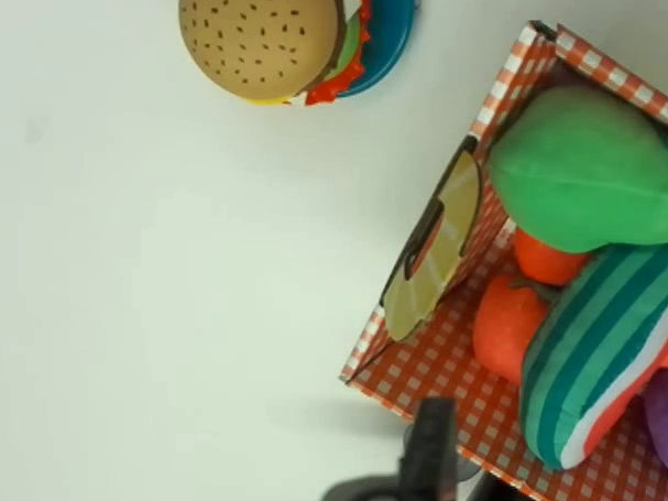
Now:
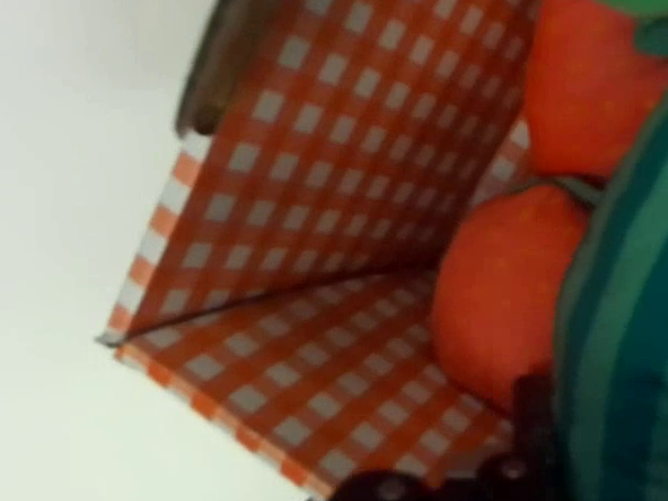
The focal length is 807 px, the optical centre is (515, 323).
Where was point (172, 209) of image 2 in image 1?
[372, 334]
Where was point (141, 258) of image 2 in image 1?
[358, 350]
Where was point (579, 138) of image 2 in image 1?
[540, 270]
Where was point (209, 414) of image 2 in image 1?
[390, 407]
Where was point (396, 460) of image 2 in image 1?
[466, 416]
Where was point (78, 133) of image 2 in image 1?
[248, 203]
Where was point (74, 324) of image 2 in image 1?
[252, 304]
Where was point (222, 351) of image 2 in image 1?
[388, 377]
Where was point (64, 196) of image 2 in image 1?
[241, 236]
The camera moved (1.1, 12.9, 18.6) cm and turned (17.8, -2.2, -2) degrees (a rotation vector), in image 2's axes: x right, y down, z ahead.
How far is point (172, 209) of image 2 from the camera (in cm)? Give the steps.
Match in image 1: (372, 334)
Lens distortion: small
Corrected for the turn = (372, 334) rotated by (-17.8, 2.2, 2) degrees = (392, 588)
Shift in y = 588 - 209 = 379 px
Pixels from centre = 588 - 323 = 265 px
Depth = (focal length · move down - pixels from centre · move ahead) / shift = (807 · 12.9 - 265 · 18.6) / 379 = (10410.3 - 4929) / 379 = 5481.3 / 379 = 14.5 cm
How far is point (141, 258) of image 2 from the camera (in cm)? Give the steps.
Match in image 1: (358, 350)
Lens distortion: small
Corrected for the turn = (358, 350) rotated by (-17.8, 2.2, 2) degrees = (376, 606)
Shift in y = 606 - 258 = 348 px
Pixels from centre = 606 - 323 = 283 px
Depth = (focal length · move down - pixels from centre · move ahead) / shift = (807 · 12.9 - 283 · 18.6) / 348 = (10410.3 - 5263.8) / 348 = 5146.5 / 348 = 14.8 cm
